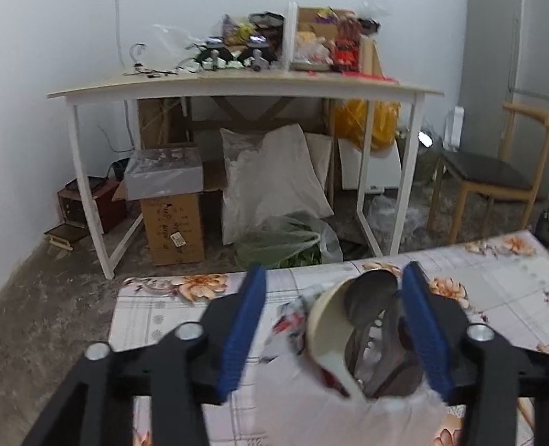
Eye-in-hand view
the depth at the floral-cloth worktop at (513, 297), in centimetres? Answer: 38.1
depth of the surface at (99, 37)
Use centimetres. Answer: 163.2
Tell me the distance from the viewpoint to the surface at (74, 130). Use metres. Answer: 0.883
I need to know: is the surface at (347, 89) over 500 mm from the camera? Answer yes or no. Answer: yes
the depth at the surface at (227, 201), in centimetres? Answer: 128.4
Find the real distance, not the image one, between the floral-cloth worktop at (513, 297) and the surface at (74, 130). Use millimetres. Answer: 1214
